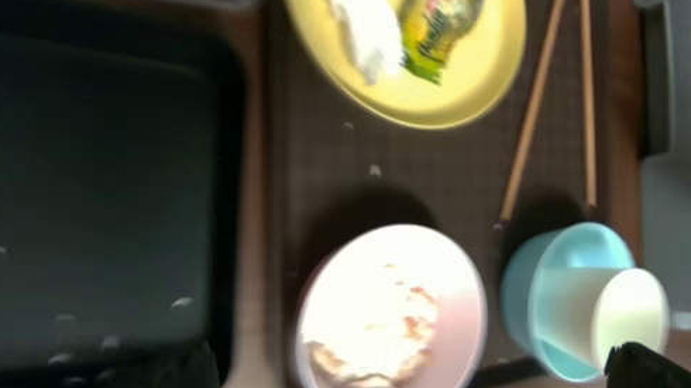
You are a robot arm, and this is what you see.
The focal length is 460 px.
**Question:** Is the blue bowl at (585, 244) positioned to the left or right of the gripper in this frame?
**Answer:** right

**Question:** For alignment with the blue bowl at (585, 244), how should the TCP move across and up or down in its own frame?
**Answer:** right 5.4 in; down 4.5 in

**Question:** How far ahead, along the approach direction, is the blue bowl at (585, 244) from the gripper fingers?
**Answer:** 9.3 in

